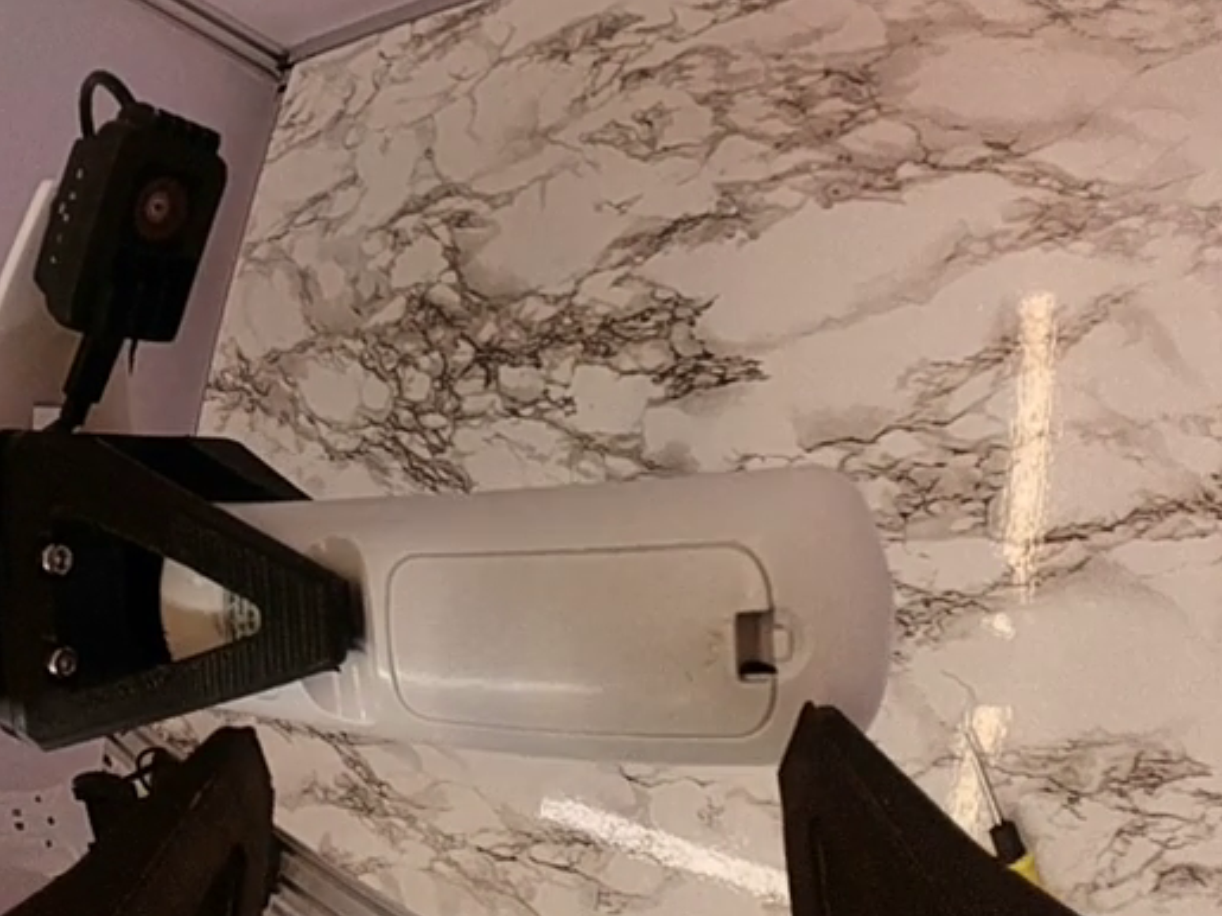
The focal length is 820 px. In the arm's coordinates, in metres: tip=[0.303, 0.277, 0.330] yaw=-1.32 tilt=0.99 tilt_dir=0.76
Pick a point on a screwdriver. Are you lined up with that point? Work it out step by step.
Screwdriver: at (1009, 838)
Going straight down, the gripper lands at: (613, 743)
Error right in the picture ≈ 0.044 m
Error up in the picture ≈ -0.092 m
Picture right, in the arm's axes = (cos(yaw), sin(yaw)) = (cos(-1.32), sin(-1.32)) = (0.248, -0.969)
Picture up, in the arm's axes = (-sin(yaw), cos(yaw)) = (0.969, 0.248)
Move = error right · picture right + error up · picture up = 0.044 · (0.248, -0.969) + (-0.092) · (0.969, 0.248) = (-0.078, -0.065) m
Goal = tip + move = (0.303, 0.277) + (-0.078, -0.065) = (0.225, 0.212) m
Distance to move = √((-0.078)² + (-0.065)²) = 0.102 m
Lined up (within 0.02 m)? 0.102 ≥ 0.02, so no
